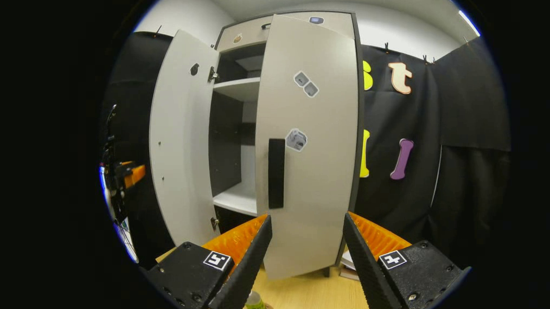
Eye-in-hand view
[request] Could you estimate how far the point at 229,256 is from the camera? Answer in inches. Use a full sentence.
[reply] The camera sees the point at 229,256 at a depth of 2.9in.
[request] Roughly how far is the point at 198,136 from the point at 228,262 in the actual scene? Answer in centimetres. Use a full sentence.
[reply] In the real scene, the point at 198,136 and the point at 228,262 are separated by 51.5cm, point to point.
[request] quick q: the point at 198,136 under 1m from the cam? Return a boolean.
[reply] True
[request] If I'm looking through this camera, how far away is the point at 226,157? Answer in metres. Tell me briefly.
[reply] Measured from the camera, the point at 226,157 is 0.692m away.
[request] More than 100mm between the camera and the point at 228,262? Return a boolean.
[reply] False
